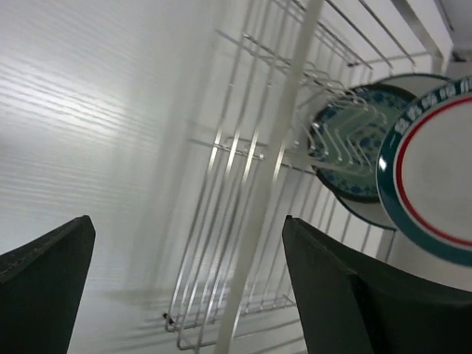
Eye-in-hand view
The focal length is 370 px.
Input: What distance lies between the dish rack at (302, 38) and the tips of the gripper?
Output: 195 millimeters
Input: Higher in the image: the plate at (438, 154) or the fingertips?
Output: the plate at (438, 154)
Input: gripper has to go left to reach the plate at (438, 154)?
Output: no
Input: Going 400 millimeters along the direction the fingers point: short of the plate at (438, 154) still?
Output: no
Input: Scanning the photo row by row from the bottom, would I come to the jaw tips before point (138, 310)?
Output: no
